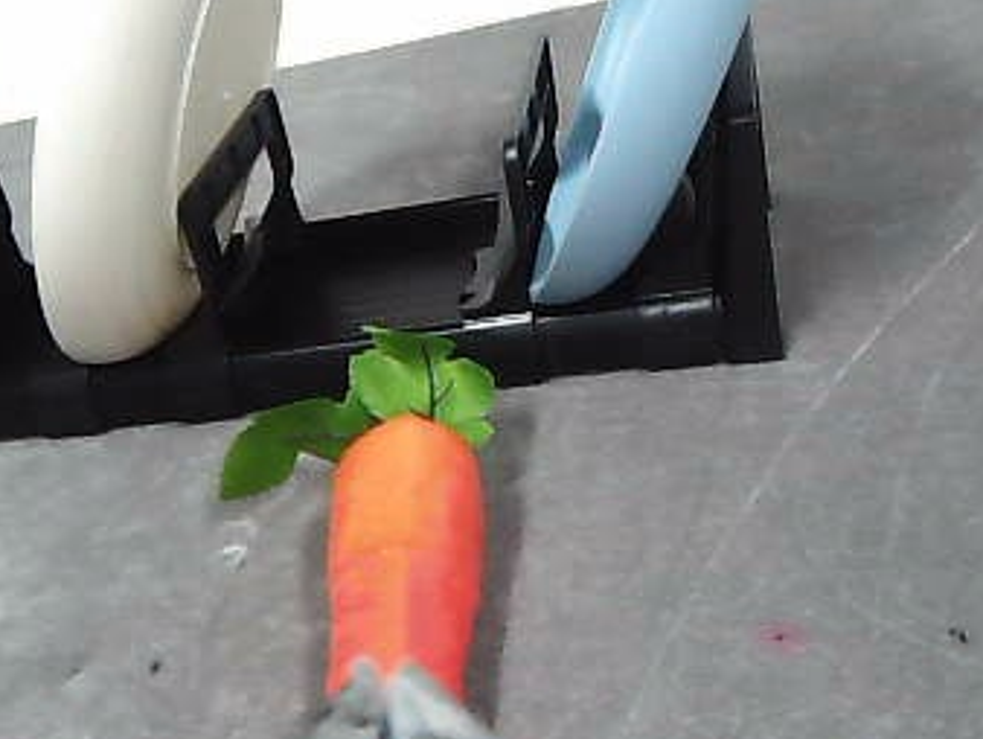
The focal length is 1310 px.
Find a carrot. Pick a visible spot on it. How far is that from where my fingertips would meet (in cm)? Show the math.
Where the fingertips would meet: at (385, 705), depth ≈ 13.4 cm
Carrot: at (405, 545), depth ≈ 31.2 cm
Forward = object depth - fingertip depth = 31.2 - 13.4 = 17.8 cm
Right of the fingertips ≈ 0.5 cm
Down from the fingertips ≈ -0.4 cm
Total distance = √(forward² + right² + down²) = √(17.8² + 0.5² + (-0.4)²) = 17.8 cm
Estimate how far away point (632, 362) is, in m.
0.408
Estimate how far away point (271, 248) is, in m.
0.506
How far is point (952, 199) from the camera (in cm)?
44.5
